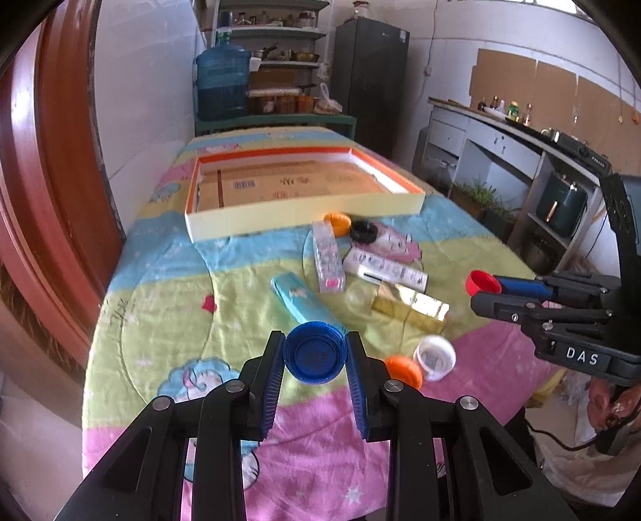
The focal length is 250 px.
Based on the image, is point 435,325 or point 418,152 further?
point 418,152

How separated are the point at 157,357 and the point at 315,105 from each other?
1.348 metres

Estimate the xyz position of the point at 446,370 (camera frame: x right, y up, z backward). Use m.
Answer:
(0.087, -0.074, -0.143)

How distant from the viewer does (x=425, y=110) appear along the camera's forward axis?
1922mm

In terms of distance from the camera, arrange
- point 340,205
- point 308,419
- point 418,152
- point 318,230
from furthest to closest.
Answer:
point 418,152, point 340,205, point 318,230, point 308,419

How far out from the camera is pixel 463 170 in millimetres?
1296

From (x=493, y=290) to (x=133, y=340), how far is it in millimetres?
282

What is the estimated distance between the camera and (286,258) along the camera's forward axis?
9.08 inches

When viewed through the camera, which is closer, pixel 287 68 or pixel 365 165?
pixel 365 165

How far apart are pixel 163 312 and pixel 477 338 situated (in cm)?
25.8

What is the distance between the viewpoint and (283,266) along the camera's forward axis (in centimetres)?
22.1

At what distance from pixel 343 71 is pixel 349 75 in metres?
0.106

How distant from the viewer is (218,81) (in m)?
0.868

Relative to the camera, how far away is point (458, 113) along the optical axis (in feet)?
3.696

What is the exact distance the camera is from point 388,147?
2317mm

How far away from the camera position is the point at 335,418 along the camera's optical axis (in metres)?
0.124

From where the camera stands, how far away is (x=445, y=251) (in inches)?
10.63

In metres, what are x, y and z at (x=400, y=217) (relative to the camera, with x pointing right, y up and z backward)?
(0.107, 0.058, -0.319)

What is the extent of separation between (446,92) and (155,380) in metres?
2.510

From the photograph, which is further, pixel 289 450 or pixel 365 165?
pixel 365 165

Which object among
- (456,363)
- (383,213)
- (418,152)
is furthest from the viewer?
(418,152)

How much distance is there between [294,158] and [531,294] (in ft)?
1.416

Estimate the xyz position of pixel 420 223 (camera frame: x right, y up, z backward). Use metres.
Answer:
(0.134, 0.050, -0.314)
